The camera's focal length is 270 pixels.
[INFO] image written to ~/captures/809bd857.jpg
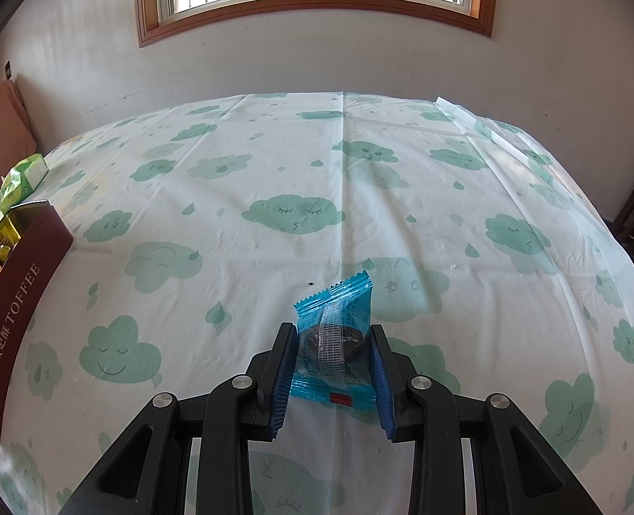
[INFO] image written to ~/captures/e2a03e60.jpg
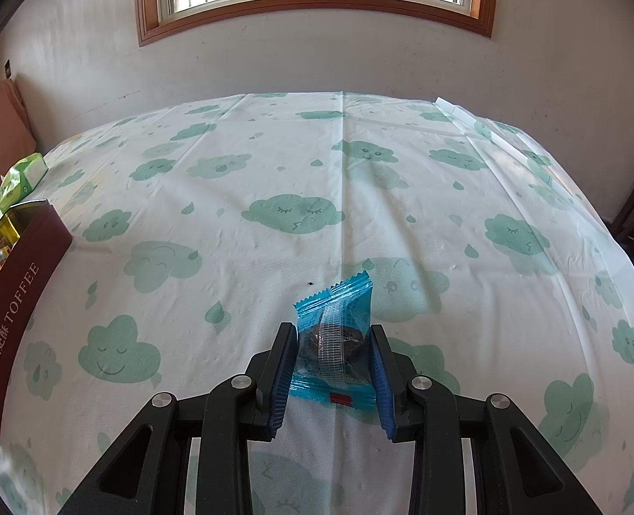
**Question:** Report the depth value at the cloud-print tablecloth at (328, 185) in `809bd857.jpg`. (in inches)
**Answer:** 8.4 inches

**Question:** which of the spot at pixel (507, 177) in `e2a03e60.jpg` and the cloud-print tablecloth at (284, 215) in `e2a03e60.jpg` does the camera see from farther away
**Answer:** the spot at pixel (507, 177) in `e2a03e60.jpg`

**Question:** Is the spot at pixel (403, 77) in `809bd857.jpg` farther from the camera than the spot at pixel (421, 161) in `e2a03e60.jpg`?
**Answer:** yep

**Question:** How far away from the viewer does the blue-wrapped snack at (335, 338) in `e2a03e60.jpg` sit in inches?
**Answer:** 3.9 inches

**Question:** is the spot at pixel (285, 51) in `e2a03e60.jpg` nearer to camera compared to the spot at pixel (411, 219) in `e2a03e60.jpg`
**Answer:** nope

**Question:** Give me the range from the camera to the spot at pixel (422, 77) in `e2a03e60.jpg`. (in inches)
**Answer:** 32.8 inches

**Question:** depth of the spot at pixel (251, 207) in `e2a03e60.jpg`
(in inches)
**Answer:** 7.7 inches

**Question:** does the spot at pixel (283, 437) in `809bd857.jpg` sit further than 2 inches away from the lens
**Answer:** yep

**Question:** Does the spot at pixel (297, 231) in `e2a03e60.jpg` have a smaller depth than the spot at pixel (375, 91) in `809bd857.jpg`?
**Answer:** yep

